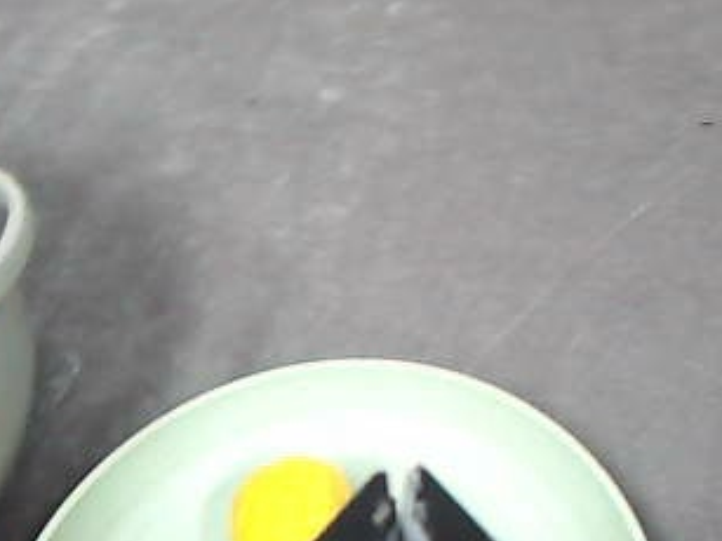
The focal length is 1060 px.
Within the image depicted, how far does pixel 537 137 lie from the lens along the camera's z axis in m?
0.50

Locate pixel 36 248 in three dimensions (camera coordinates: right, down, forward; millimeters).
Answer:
(-147, -10, 489)

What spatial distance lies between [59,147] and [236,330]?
0.17 m

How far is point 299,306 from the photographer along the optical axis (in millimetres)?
443

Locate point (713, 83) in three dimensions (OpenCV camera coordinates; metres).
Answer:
(0.173, -0.092, 0.518)

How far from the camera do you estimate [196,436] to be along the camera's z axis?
37.6 centimetres

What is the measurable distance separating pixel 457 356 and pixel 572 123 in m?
0.15

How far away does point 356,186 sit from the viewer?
49.4cm

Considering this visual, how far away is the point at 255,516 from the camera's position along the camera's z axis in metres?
0.33

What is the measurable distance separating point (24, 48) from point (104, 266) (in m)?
0.20

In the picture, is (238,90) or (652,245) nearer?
(652,245)

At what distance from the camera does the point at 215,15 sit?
61.6 centimetres

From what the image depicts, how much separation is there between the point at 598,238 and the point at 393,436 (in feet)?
0.45

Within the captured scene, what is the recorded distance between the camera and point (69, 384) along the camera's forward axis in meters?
0.43

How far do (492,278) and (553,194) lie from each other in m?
0.06

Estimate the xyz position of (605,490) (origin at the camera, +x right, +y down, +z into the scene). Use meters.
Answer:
(0.077, 0.070, 0.332)

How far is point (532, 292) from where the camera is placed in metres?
0.43

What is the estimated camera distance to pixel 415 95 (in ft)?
1.77

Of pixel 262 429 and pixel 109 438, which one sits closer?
pixel 262 429

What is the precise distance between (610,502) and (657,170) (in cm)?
19.7

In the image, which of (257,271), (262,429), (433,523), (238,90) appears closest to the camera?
(433,523)

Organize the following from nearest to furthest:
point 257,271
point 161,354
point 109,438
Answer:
point 109,438
point 161,354
point 257,271

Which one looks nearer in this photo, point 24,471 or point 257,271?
point 24,471
